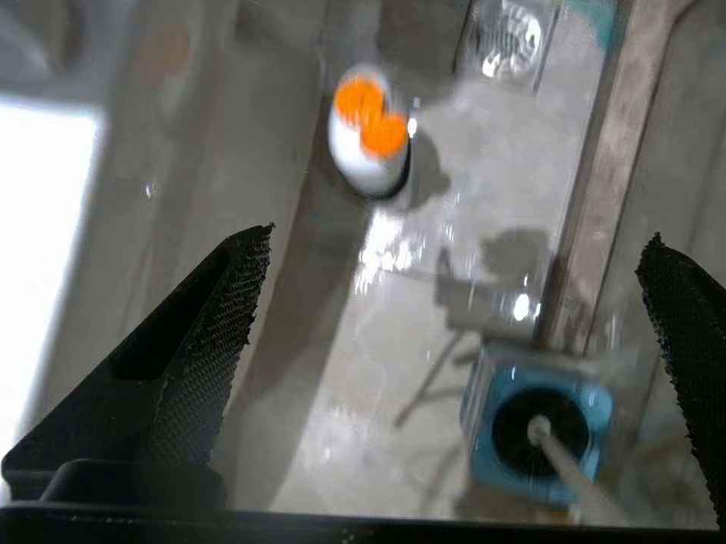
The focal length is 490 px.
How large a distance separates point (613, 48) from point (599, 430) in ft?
1.379

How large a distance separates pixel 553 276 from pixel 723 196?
215mm

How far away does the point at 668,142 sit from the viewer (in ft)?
1.671

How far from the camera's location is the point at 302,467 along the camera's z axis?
597mm

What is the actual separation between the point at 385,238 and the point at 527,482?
310mm

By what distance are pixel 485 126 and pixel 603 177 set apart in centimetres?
15.0

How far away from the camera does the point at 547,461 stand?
394 millimetres

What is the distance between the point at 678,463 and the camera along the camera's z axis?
50.3cm

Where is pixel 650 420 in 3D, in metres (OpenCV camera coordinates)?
(0.326, 0.169, 0.519)

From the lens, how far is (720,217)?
0.517m

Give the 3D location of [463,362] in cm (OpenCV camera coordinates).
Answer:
(12.1, 10.8, 57.4)

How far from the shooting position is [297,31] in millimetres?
600

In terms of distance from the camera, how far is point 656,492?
503 mm

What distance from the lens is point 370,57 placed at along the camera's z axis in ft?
1.932

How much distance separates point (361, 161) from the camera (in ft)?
1.110

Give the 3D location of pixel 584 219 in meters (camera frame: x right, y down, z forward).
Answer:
(0.241, -0.057, 0.507)

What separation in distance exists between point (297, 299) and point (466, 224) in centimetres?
22.2

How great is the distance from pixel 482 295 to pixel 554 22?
0.339 m
